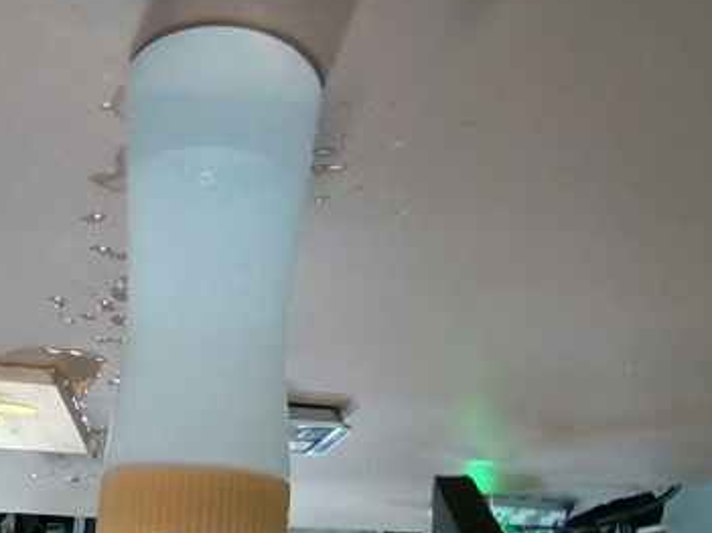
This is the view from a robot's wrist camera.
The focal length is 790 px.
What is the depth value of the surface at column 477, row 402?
The estimated depth of the surface at column 477, row 402 from the camera is 0.749m.
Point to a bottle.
column 207, row 282
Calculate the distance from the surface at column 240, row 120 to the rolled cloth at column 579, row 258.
I don't see a rolled cloth.
